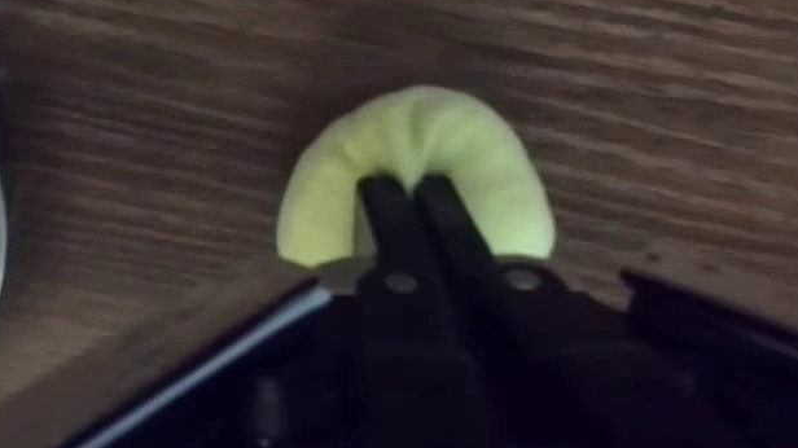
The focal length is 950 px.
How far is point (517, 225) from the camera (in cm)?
16.4
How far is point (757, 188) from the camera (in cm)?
18.5
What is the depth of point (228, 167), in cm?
18.6
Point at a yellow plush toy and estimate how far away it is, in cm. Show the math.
Position in the image: (428, 130)
Endpoints: (289, 180), (534, 169)
Span in the image = √((534 - 289)² + (180 - 169)²) = 245 px
Real span ≈ 4.3 cm
Distance from the camera = focal length × real span / span in the image = 950 × 4.3 / 245 = 16.7 cm
